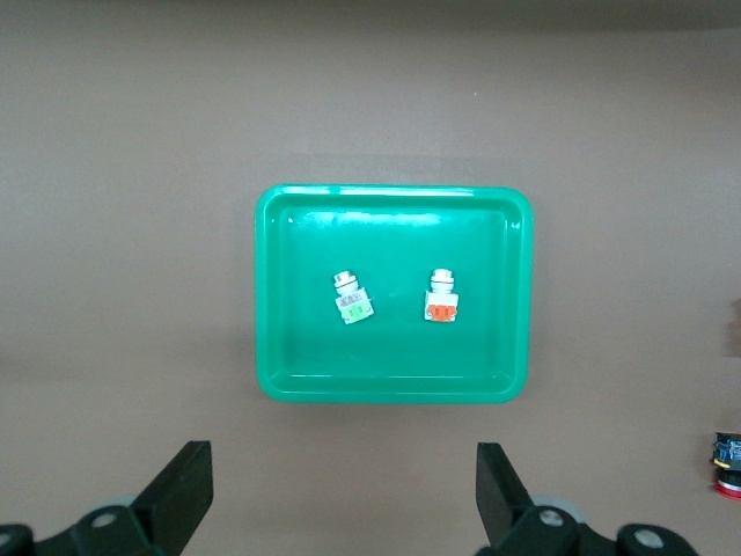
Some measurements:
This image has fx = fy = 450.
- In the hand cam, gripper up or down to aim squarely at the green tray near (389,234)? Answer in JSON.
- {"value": "up"}
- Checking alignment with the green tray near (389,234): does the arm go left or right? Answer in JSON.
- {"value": "right"}
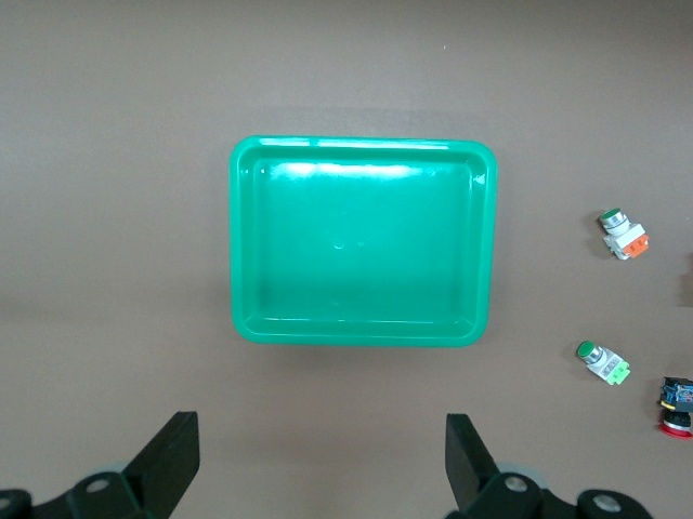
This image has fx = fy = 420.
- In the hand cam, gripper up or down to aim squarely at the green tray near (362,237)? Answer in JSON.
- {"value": "up"}
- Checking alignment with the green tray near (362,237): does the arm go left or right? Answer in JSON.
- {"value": "right"}
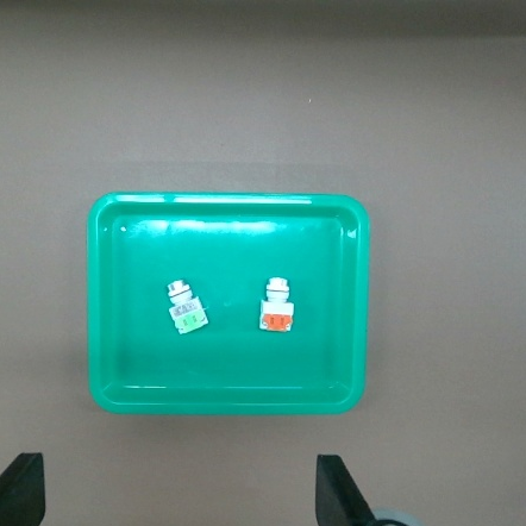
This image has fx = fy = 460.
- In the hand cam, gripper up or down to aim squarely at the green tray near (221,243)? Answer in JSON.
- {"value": "up"}
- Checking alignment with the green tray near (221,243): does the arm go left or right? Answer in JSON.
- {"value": "right"}
